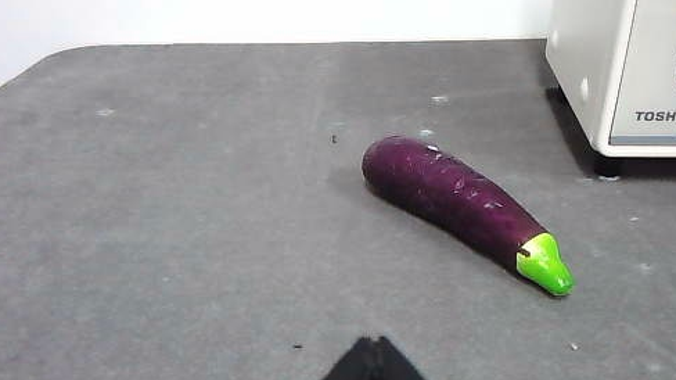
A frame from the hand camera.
What depth does the camera see the eggplant at? Measure in cm. A rough figure will do. Format: JSON
Answer:
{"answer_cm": 36}
The eggplant width? Measure in cm. A rough figure will do. Format: JSON
Answer:
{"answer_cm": 4}
